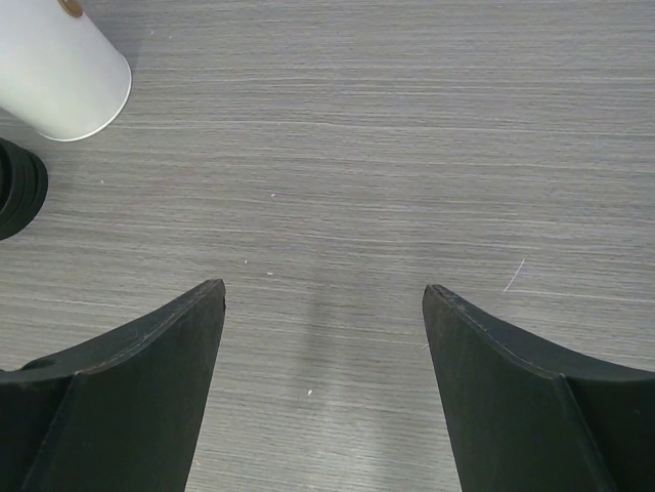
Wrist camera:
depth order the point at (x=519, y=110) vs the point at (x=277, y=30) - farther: The point at (x=277, y=30)
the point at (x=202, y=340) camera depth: 5.0 inches
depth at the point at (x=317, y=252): 12.0 inches
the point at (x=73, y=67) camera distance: 12.2 inches
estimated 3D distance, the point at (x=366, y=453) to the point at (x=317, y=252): 5.6 inches
